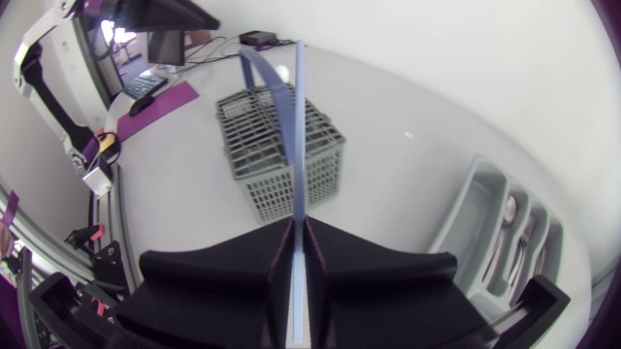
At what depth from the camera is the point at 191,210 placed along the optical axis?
14.19 inches

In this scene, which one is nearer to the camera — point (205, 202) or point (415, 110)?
point (205, 202)

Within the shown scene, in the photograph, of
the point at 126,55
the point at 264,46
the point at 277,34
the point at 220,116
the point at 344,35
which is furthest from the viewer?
the point at 126,55

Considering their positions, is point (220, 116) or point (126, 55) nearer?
point (220, 116)

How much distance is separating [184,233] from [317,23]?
92.4 centimetres

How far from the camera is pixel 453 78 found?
1.690ft

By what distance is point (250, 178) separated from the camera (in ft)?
0.814

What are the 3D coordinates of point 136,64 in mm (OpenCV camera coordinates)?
(-3705, -2221, 3543)

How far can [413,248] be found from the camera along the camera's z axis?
0.282 metres

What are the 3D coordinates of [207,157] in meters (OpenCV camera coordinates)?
(-0.208, -0.013, 0.456)

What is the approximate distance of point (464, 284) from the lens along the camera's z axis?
20.5cm

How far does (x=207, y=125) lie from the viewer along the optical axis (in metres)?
0.544

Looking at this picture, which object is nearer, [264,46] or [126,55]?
[264,46]

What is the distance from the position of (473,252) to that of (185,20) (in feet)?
1.644

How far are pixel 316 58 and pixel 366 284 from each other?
90.1cm

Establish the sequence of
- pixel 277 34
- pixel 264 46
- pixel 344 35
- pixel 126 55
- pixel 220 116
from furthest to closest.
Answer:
1. pixel 126 55
2. pixel 277 34
3. pixel 264 46
4. pixel 344 35
5. pixel 220 116

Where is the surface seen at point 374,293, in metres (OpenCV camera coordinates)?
(0.015, 0.028, 0.039)

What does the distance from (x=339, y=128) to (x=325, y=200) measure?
0.643ft

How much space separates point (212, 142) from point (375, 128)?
0.378m

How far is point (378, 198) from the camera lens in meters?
0.352

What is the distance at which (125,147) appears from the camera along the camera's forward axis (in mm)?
526

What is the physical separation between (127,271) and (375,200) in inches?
17.13

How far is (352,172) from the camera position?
0.397m
